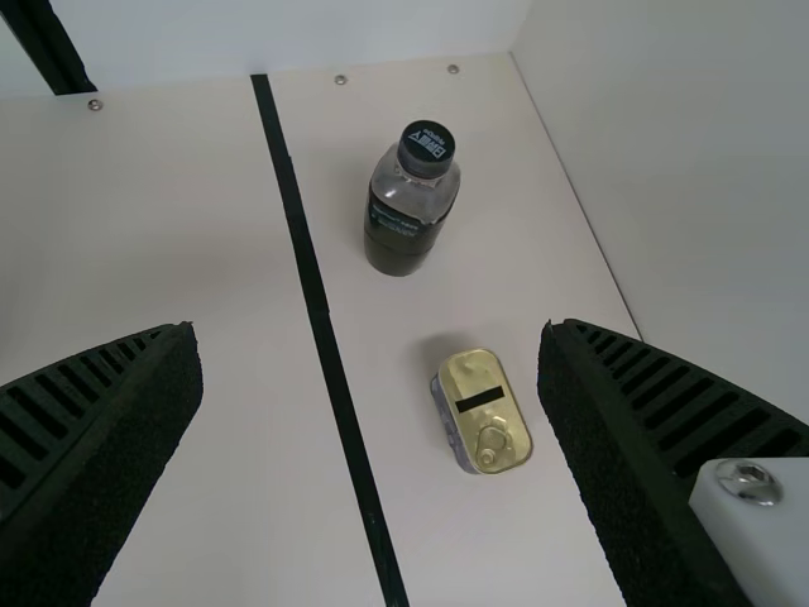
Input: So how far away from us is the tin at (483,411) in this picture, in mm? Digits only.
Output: 408
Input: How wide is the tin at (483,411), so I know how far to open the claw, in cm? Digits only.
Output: 6.2
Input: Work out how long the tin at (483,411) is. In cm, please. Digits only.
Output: 9.9
